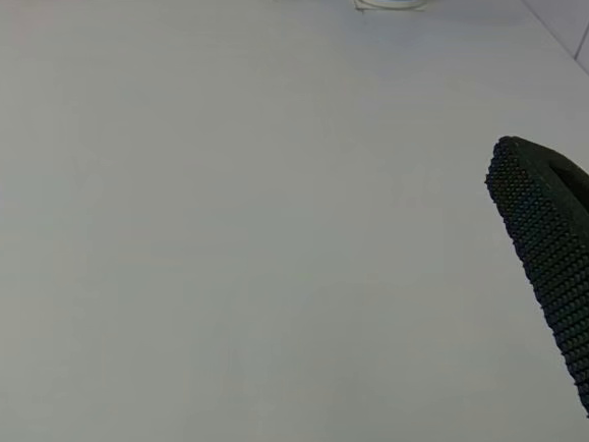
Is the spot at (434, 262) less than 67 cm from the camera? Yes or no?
yes
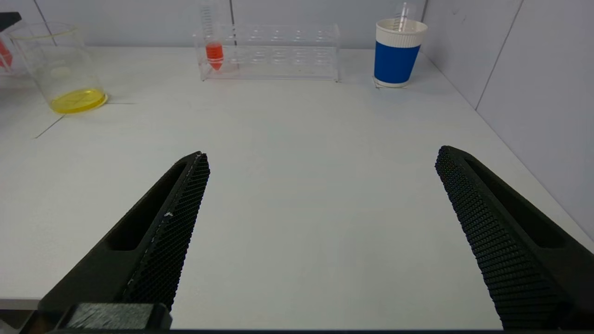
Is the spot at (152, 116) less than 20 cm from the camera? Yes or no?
no
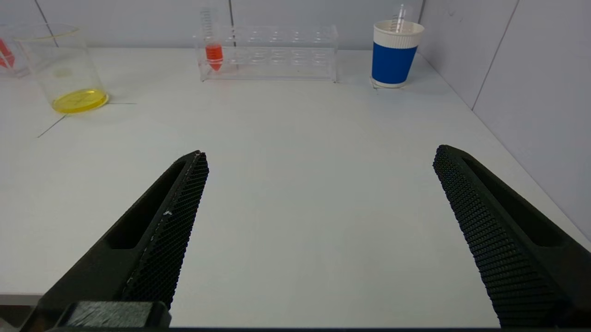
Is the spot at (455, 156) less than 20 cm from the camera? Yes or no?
yes
